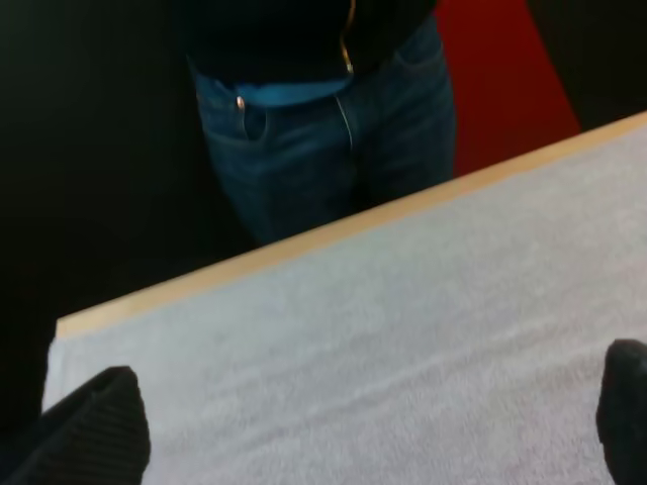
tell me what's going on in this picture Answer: a pale, cloth-like surface with a light wooden edge fills the lower part of the view, with nothing sitting on it. past the edge, someone in jeans and a dark zip top is standing, seen only from about the waist to the thighs. the background is mostly dark with a patch of red, and black gripper fingers poke in at the bottom corners.
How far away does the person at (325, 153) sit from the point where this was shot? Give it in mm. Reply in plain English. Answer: The picture puts the person at (325, 153) at a depth of 769 mm.
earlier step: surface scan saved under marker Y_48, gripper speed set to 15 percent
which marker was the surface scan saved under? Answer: Y_48
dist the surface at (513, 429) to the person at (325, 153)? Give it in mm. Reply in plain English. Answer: The 3D distance between the surface at (513, 429) and the person at (325, 153) comes to 429 mm.
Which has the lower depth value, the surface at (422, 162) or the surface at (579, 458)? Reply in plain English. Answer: From the camera's viewpoint, the closer of the surface at (422, 162) and the surface at (579, 458) is the surface at (579, 458).
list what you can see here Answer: person, pale surface with a wooden edge, red patch, black gripper fingers
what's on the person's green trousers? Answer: the trousers are blue jeans, not green
